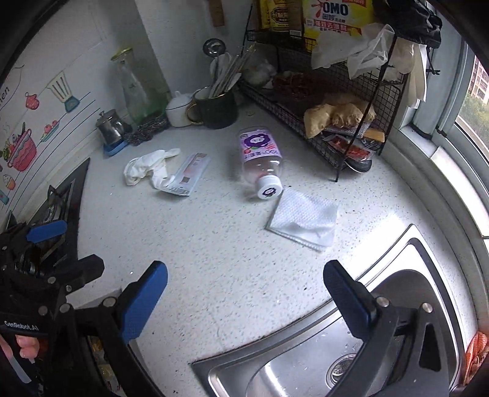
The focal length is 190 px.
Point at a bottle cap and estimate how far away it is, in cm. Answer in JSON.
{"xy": [269, 185], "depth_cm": 25.6}
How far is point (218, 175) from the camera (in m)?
0.321
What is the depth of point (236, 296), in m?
0.214
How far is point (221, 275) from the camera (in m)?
0.231
